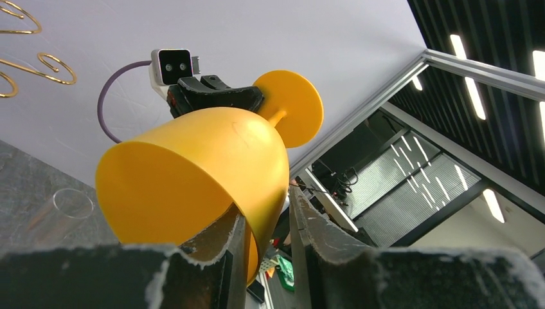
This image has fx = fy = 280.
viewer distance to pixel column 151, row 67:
32.9 cm
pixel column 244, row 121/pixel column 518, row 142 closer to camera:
pixel column 244, row 121
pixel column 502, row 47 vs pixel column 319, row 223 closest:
pixel column 319, row 223
